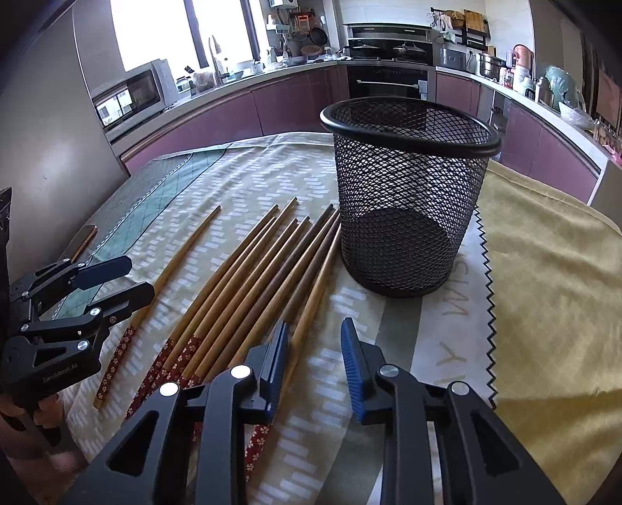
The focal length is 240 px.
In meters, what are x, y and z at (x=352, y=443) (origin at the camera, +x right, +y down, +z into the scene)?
(0.019, 0.084, 0.092)

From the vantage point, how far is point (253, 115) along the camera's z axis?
3.233 ft

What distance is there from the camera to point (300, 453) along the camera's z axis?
3.62 inches

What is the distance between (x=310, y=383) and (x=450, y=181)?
0.12 meters

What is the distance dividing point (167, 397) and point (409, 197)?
4.59 inches

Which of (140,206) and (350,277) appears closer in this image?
(350,277)

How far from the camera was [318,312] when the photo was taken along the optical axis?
0.14 metres

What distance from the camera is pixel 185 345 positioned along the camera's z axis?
5.26 inches

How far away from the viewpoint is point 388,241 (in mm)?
114

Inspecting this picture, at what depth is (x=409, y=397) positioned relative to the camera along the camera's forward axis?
0.06 meters

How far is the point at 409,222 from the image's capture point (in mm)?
99

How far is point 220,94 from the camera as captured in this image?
0.75 meters

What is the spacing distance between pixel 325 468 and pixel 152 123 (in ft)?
2.94

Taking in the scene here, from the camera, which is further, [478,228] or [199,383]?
[478,228]

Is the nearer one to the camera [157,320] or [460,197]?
[460,197]

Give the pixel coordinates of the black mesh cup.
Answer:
(408, 194)

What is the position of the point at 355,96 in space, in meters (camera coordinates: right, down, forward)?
(0.423, -1.677, 1.855)

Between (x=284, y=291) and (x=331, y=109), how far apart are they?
110mm
